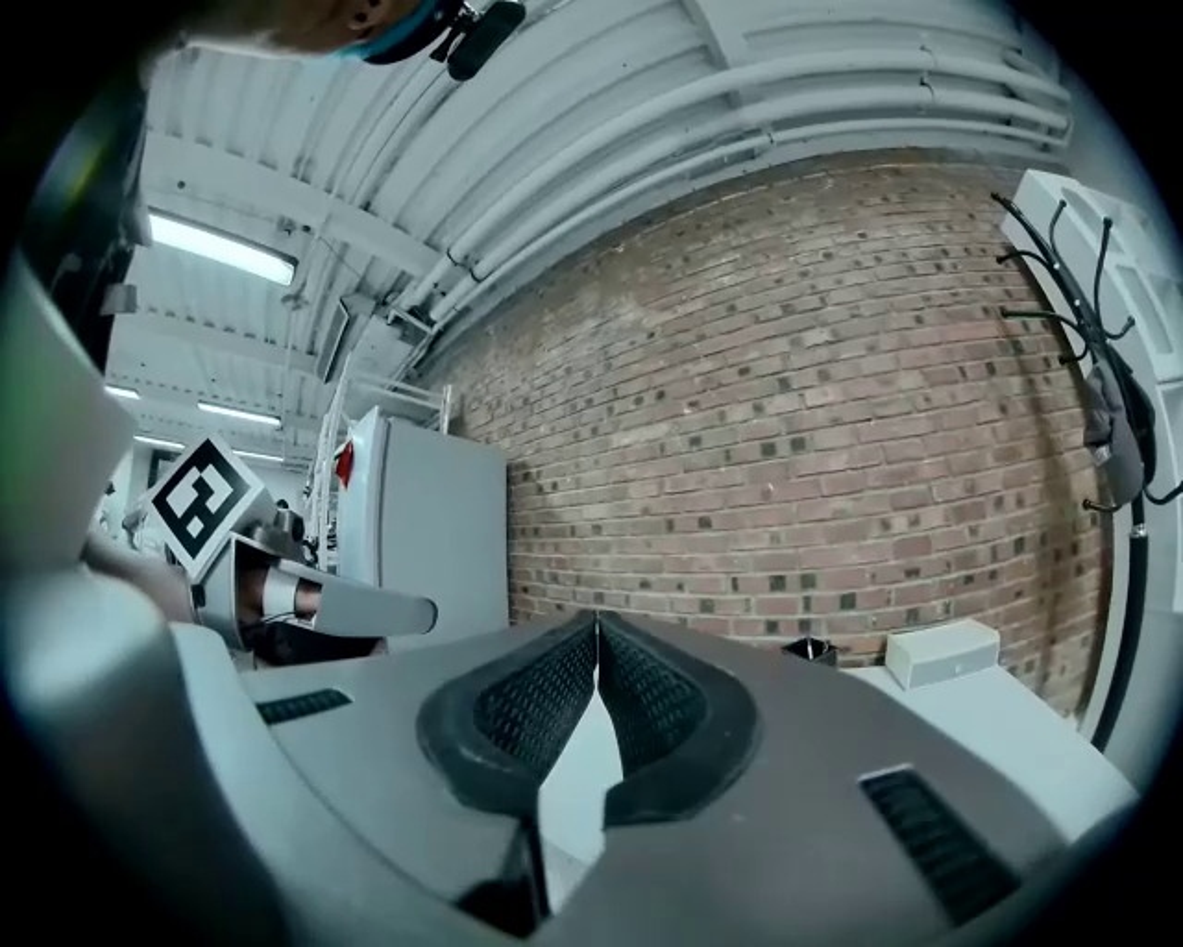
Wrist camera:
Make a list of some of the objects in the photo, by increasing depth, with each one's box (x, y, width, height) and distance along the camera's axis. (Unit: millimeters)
1. small black object: [780, 638, 57, 30]; 437 mm
2. white refrigerator: [336, 409, 172, 242]; 807 mm

